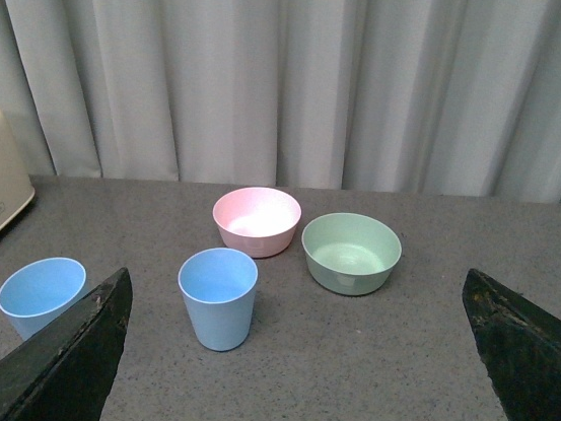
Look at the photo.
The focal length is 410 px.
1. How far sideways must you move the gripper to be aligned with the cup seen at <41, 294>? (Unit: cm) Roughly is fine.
left: 22 cm
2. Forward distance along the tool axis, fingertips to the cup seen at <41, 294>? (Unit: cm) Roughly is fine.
about 22 cm
